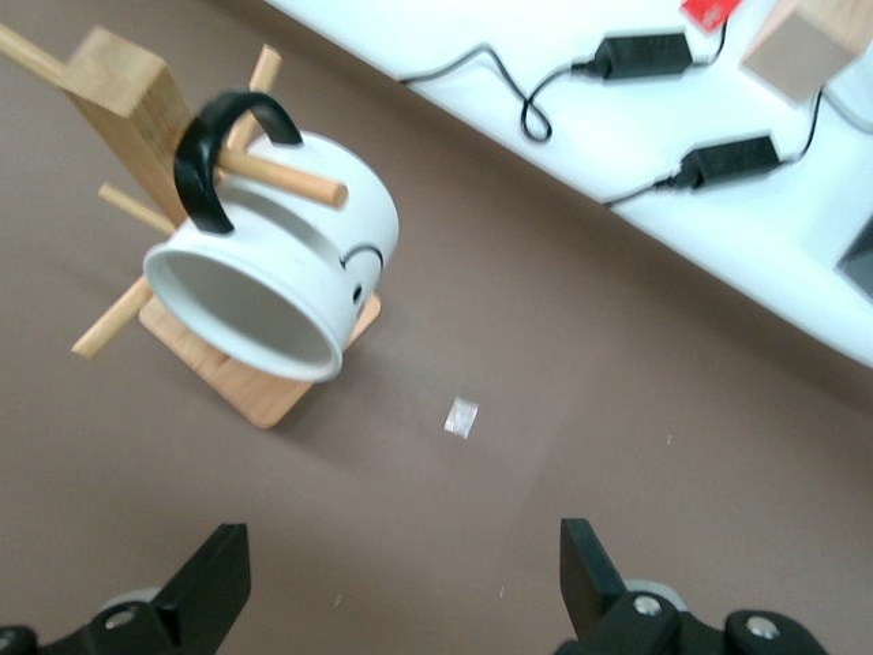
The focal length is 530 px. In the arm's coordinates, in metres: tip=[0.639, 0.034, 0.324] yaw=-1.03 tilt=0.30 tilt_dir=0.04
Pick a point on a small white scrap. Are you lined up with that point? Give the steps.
Small white scrap: pixel (464, 418)
Going straight down, the gripper lands at: (379, 464)
Offset right in the picture: about 0.080 m
Offset up in the picture: about 0.040 m
Picture right, in the arm's axes = (cos(yaw), sin(yaw)) = (cos(-1.03), sin(-1.03)) = (0.515, -0.857)
Picture up, in the arm's axes = (-sin(yaw), cos(yaw)) = (0.857, 0.515)
Move = offset right * picture right + offset up * picture up = 0.080 * (0.515, -0.857) + 0.040 * (0.857, 0.515) = (0.075, -0.048) m
Target = tip + move = (0.639, 0.034) + (0.075, -0.048) = (0.714, -0.014) m
Distance to move = sqrt(0.075^2 + (-0.048)^2) = 0.089 m
Lined up (within 0.02 m)? 0.089 >= 0.02, so no
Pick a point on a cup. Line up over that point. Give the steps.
Cup: pixel (274, 274)
Going straight down, the gripper lands at: (379, 464)
Offset right in the picture: about -0.048 m
Offset up in the picture: about 0.091 m
Picture right, in the arm's axes = (cos(yaw), sin(yaw)) = (cos(-1.03), sin(-1.03)) = (0.515, -0.857)
Picture up, in the arm's axes = (-sin(yaw), cos(yaw)) = (0.857, 0.515)
Move = offset right * picture right + offset up * picture up = -0.048 * (0.515, -0.857) + 0.091 * (0.857, 0.515) = (0.053, 0.088) m
Target = tip + move = (0.639, 0.034) + (0.053, 0.088) = (0.692, 0.122) m
Distance to move = sqrt(0.053^2 + 0.088^2) = 0.103 m
Lined up before moving (within 0.02 m)? 0.103 >= 0.02, so no
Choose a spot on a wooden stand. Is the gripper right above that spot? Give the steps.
Wooden stand: pixel (254, 389)
Going straight down, the gripper lands at: (379, 464)
Offset right in the picture: about -0.112 m
Offset up in the picture: about 0.068 m
Picture right, in the arm's axes = (cos(yaw), sin(yaw)) = (cos(-1.03), sin(-1.03)) = (0.515, -0.857)
Picture up, in the arm's axes = (-sin(yaw), cos(yaw)) = (0.857, 0.515)
Move = offset right * picture right + offset up * picture up = -0.112 * (0.515, -0.857) + 0.068 * (0.857, 0.515) = (0.001, 0.131) m
Target = tip + move = (0.639, 0.034) + (0.001, 0.131) = (0.640, 0.165) m
Distance to move = sqrt(0.001^2 + 0.131^2) = 0.131 m
Lined up (within 0.02 m)? 0.131 >= 0.02, so no
